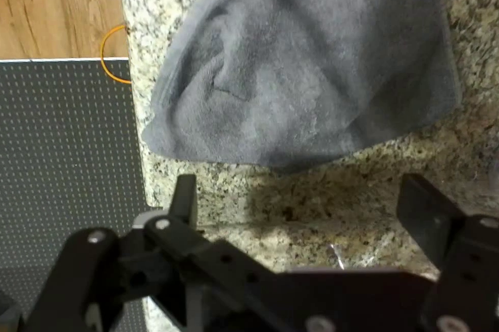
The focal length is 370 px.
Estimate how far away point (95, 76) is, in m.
1.29
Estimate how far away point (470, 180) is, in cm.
57.9
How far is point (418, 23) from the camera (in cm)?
44.0
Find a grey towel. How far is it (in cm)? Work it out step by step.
Position in the image: (308, 73)
Edges: (161, 69), (455, 69)
Size in pixels = 455 − 161 = 294 px
Real size ≈ 36.3 cm
Distance = focal length × real size / size in pixels = 370 × 36.3 / 294 = 45.7 cm
